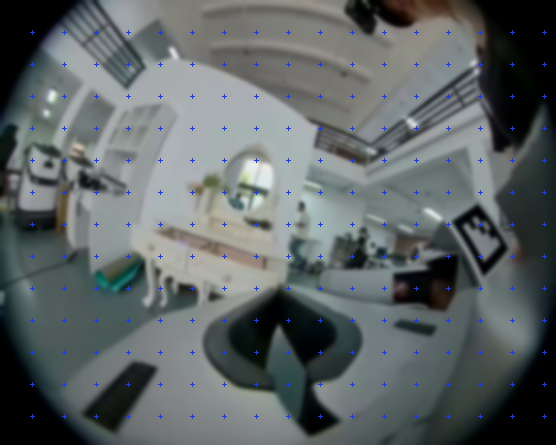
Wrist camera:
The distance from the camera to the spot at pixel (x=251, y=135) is 1134mm.
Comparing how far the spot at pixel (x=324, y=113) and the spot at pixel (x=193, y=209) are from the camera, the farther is the spot at pixel (x=324, y=113).
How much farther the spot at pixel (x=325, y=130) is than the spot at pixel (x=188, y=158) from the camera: 1862mm.
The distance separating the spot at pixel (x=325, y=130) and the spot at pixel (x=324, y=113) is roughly 1560mm.
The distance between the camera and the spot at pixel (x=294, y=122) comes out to 1179mm.
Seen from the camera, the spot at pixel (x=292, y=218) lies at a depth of 1154mm.
